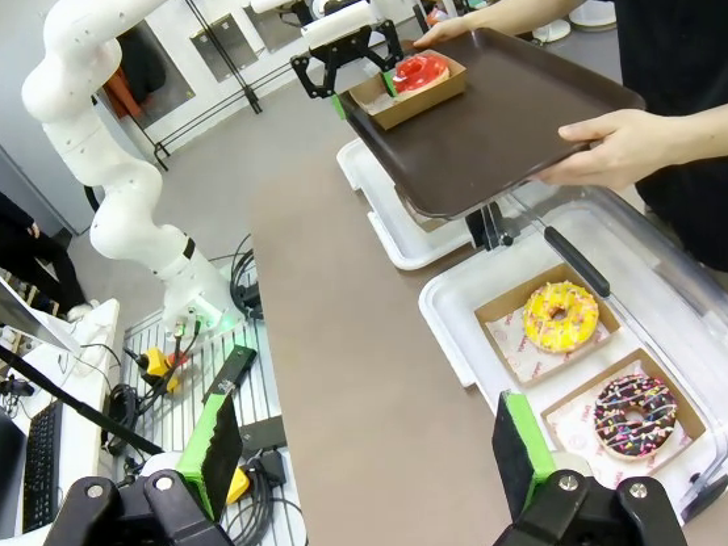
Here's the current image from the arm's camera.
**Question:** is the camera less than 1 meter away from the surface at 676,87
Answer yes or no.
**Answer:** yes

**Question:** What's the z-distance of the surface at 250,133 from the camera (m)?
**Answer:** 3.679 meters

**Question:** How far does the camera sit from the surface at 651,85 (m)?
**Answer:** 0.490 meters

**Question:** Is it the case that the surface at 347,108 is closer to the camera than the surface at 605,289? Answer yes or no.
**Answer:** no

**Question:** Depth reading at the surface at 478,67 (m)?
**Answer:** 0.650 meters

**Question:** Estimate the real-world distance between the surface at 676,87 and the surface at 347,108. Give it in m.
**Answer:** 0.451 meters

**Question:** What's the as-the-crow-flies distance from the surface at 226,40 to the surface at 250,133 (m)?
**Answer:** 0.951 meters

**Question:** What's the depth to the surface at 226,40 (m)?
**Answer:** 3.715 meters

